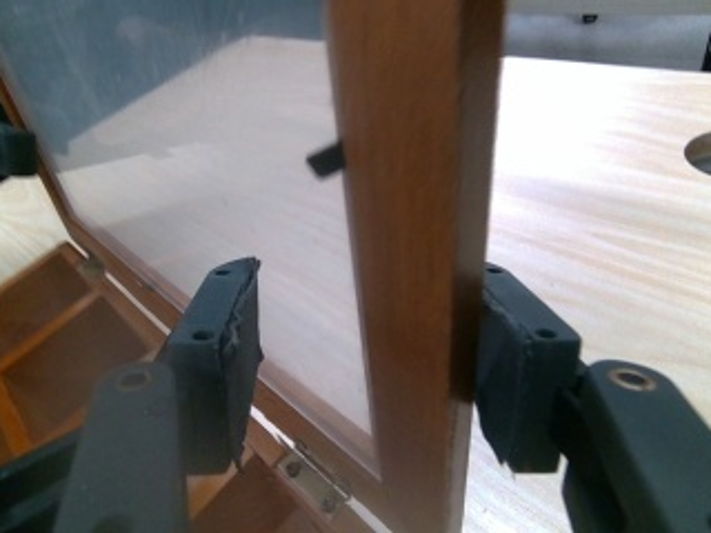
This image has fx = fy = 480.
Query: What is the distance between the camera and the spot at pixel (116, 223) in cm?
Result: About 21.1 cm
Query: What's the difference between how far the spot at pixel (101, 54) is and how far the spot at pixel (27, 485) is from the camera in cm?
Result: About 8.4 cm
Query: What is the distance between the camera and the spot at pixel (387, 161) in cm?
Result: About 6.7 cm
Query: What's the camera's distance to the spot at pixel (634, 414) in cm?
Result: About 6.4 cm
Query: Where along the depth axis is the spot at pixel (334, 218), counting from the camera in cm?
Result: About 8.2 cm
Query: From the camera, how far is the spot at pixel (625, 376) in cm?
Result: About 7.3 cm
